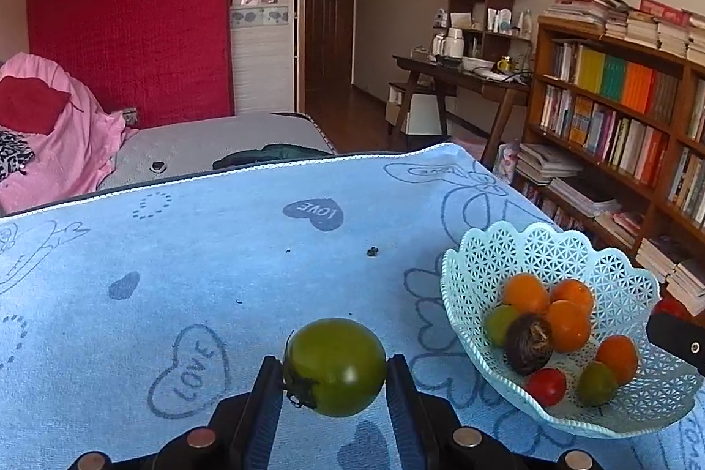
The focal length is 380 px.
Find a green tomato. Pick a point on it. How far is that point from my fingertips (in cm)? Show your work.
Where the fingertips would meet: at (333, 368), depth ≈ 13.1 cm
Green tomato: at (332, 358), depth ≈ 11.4 cm
Forward = object depth - fingertip depth = 11.4 - 13.1 = -1.7 cm
Right of the fingertips ≈ 0.0 cm
Down from the fingertips ≈ -0.7 cm
Straight-line distance = sqrt(forward^2 + right^2 + down^2) = sqrt((-1.7)^2 + 0.0^2 + (-0.7)^2) = 1.8 cm
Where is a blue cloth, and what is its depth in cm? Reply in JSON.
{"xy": [94, 323], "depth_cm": 26.5}
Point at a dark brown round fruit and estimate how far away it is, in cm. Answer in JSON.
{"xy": [529, 334], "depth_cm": 21.9}
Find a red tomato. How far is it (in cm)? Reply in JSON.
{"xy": [546, 386], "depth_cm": 20.0}
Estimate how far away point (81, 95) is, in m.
1.52
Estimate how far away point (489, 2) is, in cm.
165.4
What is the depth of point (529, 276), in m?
0.27
